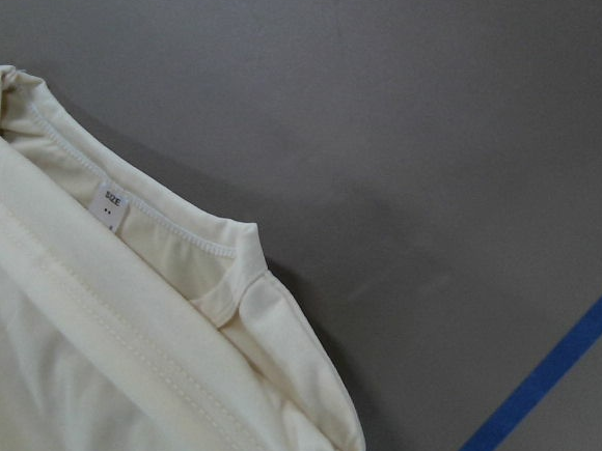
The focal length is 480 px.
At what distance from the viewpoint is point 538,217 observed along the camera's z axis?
0.20 meters

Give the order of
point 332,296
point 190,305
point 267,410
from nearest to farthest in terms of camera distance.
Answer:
point 267,410 → point 190,305 → point 332,296

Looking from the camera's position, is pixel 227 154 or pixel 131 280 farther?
pixel 227 154

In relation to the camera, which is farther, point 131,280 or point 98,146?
point 98,146

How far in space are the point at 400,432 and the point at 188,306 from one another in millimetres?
109

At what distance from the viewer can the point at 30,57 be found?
0.838ft

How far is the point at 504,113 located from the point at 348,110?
0.219 ft

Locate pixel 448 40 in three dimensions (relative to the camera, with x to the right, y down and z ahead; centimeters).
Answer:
(6.4, -8.0, 21.0)

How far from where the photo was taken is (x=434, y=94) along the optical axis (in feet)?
0.69

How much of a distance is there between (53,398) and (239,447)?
107mm

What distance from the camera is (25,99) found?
245 mm

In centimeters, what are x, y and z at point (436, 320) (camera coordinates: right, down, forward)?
(5.9, 4.2, 20.9)

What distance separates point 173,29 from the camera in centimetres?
23.8

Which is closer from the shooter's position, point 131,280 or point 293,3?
point 131,280

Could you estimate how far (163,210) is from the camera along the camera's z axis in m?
0.22

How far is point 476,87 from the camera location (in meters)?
0.21

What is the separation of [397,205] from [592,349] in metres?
0.10

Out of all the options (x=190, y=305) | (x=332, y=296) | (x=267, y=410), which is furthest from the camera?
(x=332, y=296)

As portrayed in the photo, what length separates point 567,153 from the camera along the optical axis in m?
0.20

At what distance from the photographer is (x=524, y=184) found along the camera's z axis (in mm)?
202

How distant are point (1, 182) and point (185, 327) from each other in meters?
0.12

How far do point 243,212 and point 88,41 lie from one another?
4.81 inches

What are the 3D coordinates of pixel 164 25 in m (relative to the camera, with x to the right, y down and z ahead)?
(-0.068, -0.100, 0.239)
